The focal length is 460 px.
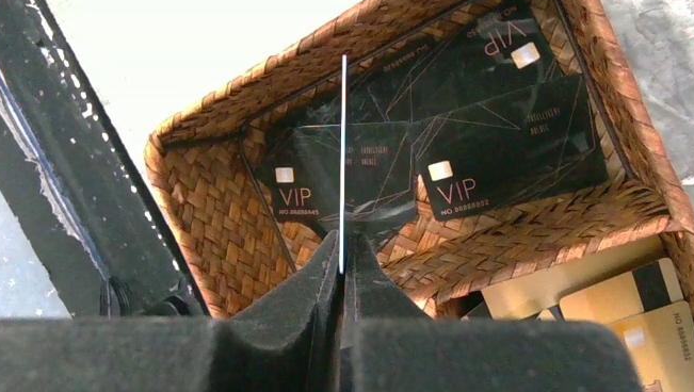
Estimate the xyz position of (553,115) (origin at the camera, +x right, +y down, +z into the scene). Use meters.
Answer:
(0.098, -0.038, 0.215)

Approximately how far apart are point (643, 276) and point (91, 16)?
0.353 metres

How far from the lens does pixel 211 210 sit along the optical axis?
0.238 metres

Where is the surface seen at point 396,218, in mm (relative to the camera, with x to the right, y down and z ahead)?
(27, 12, 253)

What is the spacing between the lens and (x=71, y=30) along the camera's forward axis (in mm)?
311

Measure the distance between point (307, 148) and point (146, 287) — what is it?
16.4 centimetres

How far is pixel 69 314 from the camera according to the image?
361 millimetres

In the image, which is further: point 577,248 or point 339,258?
point 577,248

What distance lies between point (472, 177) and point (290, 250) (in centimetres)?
11.6

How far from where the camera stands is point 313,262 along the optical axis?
0.375ft

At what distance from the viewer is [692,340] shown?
0.208 metres

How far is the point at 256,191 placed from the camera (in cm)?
27.8

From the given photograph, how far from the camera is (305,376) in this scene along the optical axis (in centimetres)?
5.4

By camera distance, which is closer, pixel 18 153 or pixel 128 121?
pixel 128 121

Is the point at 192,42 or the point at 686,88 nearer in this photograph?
the point at 686,88

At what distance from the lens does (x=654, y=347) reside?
8.24 inches

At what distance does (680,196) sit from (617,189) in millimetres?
66

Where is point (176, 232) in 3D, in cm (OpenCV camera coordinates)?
(-7.6, 1.6, 21.0)

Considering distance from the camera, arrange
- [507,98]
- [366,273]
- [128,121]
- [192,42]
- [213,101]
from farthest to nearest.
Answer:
[128,121], [192,42], [507,98], [213,101], [366,273]

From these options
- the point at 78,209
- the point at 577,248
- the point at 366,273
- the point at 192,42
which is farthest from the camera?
the point at 78,209

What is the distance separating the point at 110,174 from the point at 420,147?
217 millimetres

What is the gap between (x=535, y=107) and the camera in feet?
0.711

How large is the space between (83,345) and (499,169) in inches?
8.61
